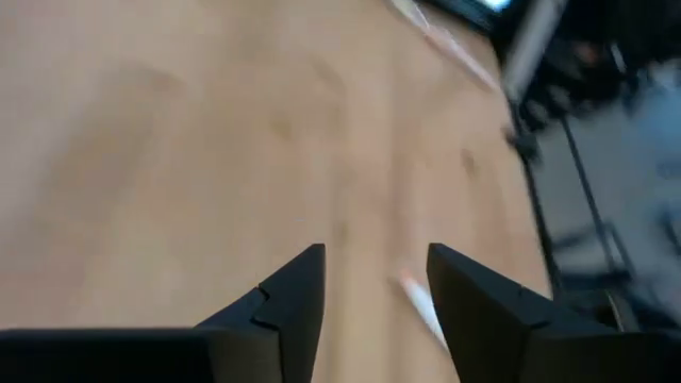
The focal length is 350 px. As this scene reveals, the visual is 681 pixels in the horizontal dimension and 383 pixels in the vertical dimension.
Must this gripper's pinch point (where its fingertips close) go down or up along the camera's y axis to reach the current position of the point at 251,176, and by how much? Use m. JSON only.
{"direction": "up", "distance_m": 0.033}

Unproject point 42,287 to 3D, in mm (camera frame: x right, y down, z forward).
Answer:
(-155, 48, 175)

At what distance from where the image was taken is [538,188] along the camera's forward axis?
40.7cm

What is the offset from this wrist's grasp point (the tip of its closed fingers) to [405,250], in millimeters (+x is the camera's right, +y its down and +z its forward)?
(42, 27, 175)

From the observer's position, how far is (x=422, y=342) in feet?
0.829

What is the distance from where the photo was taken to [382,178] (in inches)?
12.18

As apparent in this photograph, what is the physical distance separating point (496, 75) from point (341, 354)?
44.5 centimetres

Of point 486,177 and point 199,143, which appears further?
point 486,177

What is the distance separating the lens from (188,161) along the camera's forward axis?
0.239 meters

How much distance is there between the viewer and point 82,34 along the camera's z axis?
24.8 centimetres

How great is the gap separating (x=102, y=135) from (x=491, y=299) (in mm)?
249

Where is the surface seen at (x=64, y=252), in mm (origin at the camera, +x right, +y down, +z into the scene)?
(-152, 31, 186)

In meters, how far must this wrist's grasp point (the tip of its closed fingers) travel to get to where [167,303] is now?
0.147

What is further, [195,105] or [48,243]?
[195,105]

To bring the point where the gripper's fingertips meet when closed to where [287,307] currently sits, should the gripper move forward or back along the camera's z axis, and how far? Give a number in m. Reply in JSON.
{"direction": "back", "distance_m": 0.044}

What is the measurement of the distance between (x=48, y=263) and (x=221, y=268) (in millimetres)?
88

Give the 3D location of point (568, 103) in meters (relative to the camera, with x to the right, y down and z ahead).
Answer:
(0.400, -0.162, 0.606)

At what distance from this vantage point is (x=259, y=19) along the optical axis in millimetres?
334

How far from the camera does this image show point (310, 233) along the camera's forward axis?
25.4 cm

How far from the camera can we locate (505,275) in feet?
1.052

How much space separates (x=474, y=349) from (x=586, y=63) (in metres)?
0.686

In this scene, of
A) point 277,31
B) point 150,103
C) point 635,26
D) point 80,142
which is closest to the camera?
point 80,142

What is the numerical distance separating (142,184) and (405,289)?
20.0 cm

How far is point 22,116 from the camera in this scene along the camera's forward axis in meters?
0.208

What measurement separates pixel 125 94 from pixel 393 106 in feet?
0.787

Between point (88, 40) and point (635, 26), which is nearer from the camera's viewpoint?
point (88, 40)

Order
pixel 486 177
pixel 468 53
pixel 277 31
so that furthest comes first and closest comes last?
pixel 468 53 > pixel 486 177 > pixel 277 31
